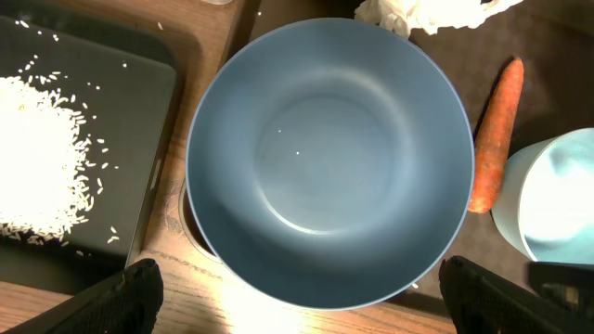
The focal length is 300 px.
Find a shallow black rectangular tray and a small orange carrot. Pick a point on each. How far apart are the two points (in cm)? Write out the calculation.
Shallow black rectangular tray: pixel (133, 105), depth ≈ 23.8 cm
Small orange carrot: pixel (494, 137), depth ≈ 24.4 cm
Offset in the image plane ≈ 29.2 cm
Depth offset = 24.4 − 23.8 = 0.6 cm
Distance = √(offset in the image plane² + depth offset²) = √(29.2² + 0.6²) = 29.2 cm
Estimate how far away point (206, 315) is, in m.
0.25
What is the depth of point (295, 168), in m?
0.25
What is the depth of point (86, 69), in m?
0.23
